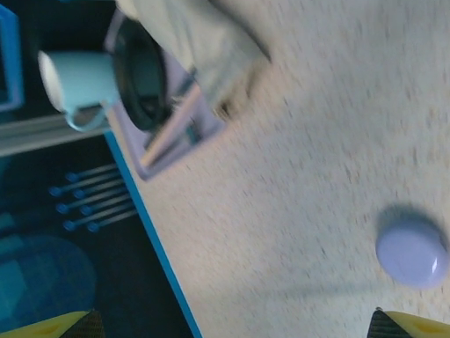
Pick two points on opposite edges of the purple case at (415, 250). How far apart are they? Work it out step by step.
True size ≈ 4.6 cm
Edges: (383, 267), (444, 237)
Apparent size = sqrt((444 - 383)^2 + (267 - 237)^2) = 68 px
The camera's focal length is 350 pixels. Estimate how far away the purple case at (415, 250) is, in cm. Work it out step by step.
Distance from the camera = focal length * true size / apparent size = 350 * 4.6 / 68 = 23.7 cm
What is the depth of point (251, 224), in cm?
40.3
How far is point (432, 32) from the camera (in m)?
0.198
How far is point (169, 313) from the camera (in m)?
0.707
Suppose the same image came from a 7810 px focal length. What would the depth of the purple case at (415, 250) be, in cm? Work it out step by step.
Distance from the camera = focal length * true size / apparent size = 7810 * 4.6 / 68 = 528.3 cm
